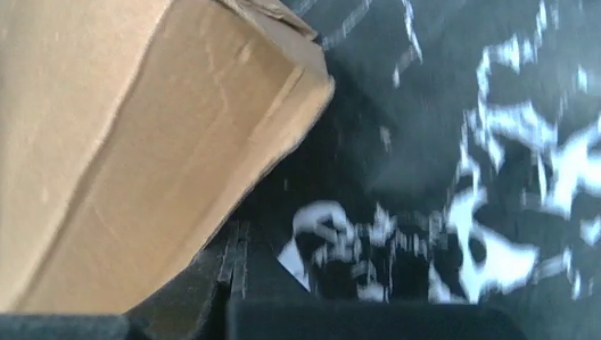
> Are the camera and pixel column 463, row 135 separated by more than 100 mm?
yes
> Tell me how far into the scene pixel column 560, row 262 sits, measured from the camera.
135 mm
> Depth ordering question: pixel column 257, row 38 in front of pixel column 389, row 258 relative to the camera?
yes
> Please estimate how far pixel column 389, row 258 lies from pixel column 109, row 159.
89 mm
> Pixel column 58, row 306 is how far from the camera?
139 mm
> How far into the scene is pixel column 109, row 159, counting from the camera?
124 mm
